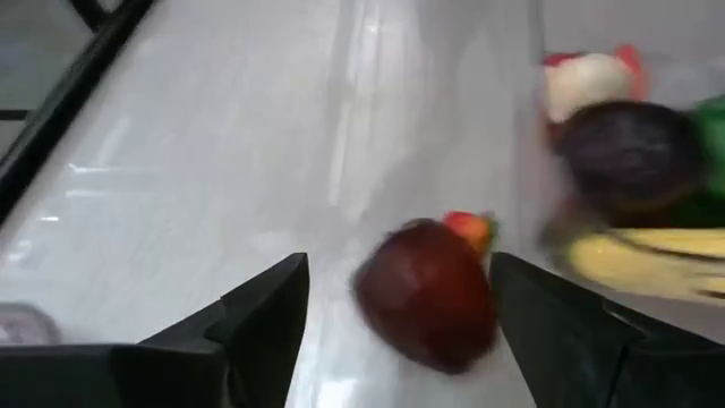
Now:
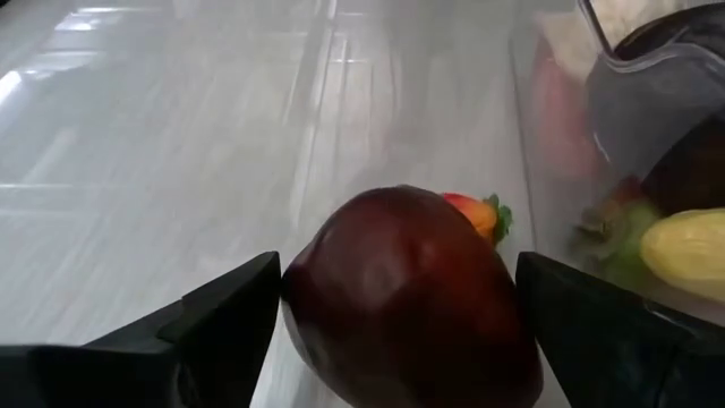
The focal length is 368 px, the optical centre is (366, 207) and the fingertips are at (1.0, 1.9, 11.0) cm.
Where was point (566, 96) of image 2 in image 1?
[550, 137]
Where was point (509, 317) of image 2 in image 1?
[481, 309]
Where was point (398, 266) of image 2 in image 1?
[413, 280]
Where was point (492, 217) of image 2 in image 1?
[485, 228]
